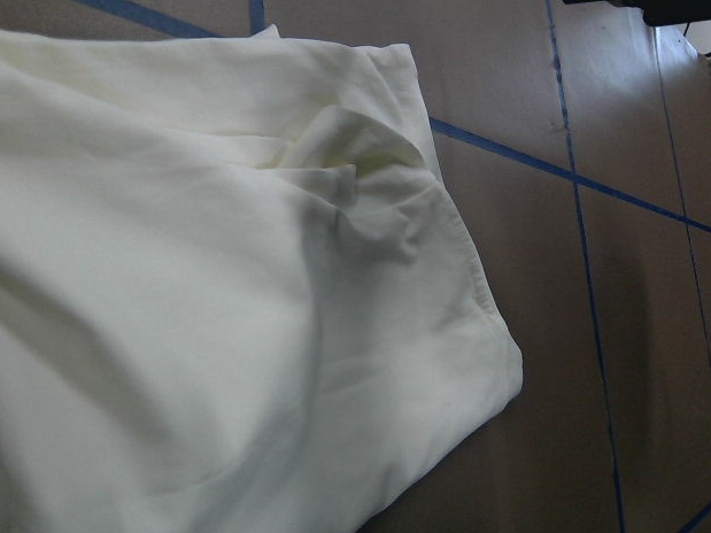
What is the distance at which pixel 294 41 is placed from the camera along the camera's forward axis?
0.304 meters

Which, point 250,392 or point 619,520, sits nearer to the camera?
point 250,392

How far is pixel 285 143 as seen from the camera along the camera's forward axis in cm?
29.0

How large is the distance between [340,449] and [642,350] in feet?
1.589

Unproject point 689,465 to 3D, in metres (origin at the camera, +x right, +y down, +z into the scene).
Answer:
(0.419, 0.250, 0.667)

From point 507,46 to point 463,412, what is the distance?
35.1cm

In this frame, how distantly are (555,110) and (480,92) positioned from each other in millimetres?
145

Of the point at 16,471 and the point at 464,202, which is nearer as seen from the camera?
the point at 16,471

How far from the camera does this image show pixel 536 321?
461 mm

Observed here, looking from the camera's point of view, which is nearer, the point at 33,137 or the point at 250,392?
the point at 33,137

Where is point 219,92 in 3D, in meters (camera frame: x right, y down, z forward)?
(-0.066, -0.085, 0.262)

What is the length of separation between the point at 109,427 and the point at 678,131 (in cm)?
98.9

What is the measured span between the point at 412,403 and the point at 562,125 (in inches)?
15.05

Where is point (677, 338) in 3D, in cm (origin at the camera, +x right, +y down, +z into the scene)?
(43.0, 9.6, 71.4)

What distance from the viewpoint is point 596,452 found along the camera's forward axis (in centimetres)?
49.7

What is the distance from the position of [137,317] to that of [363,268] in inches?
5.86

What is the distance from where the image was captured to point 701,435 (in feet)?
2.356

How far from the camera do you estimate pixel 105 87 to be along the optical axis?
218 millimetres

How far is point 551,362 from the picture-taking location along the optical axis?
1.529 ft

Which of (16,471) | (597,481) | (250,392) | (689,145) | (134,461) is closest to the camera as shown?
(16,471)

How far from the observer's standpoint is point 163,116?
0.776ft

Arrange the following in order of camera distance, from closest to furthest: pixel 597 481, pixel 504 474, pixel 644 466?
pixel 504 474 < pixel 597 481 < pixel 644 466

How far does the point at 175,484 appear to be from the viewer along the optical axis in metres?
0.195
